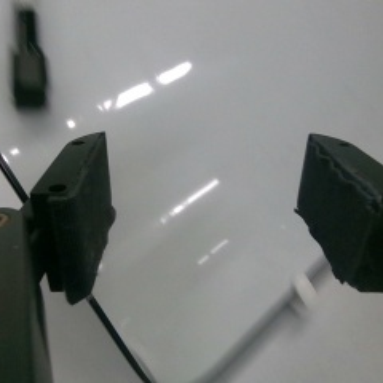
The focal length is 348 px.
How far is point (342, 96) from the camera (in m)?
0.263
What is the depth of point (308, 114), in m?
0.245
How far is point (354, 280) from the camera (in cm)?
8.6
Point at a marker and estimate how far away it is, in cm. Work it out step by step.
Pixel: (28, 61)
Edge pixels: (13, 58), (43, 56)
Span in the image = √((43 - 13)² + (58 - 56)²) = 30 px
True span ≈ 1.3 cm
Distance from the camera = focal length × true span / span in the image = 348 × 1.3 / 30 = 15.1 cm
